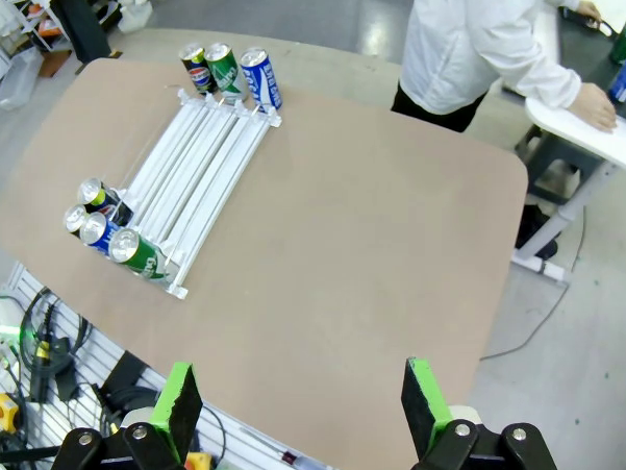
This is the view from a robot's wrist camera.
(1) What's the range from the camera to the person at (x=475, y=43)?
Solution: ~611 millimetres
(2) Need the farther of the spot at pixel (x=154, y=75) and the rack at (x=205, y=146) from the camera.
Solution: the spot at pixel (x=154, y=75)
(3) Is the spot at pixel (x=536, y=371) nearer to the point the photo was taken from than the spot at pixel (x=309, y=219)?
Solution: no
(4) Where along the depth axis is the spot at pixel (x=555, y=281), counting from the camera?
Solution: ~1375 millimetres
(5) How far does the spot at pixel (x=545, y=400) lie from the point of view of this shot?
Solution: ~1202 millimetres
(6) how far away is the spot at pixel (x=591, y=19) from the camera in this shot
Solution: ~738 millimetres
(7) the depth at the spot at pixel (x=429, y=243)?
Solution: ~579 millimetres
